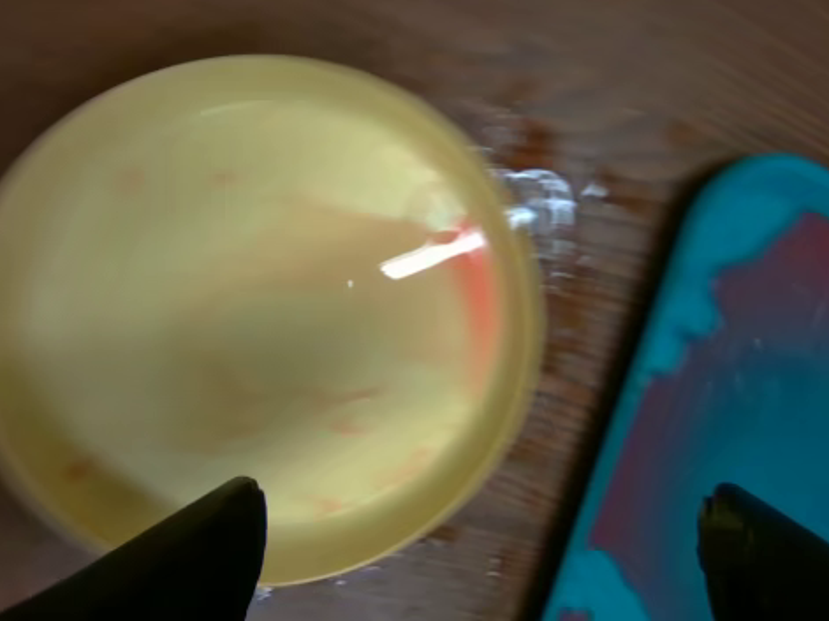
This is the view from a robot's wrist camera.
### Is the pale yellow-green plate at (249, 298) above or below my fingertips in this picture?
above

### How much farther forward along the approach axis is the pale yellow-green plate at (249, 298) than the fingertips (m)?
0.119

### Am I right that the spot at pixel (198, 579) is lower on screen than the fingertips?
yes

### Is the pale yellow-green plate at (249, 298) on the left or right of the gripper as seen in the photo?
left

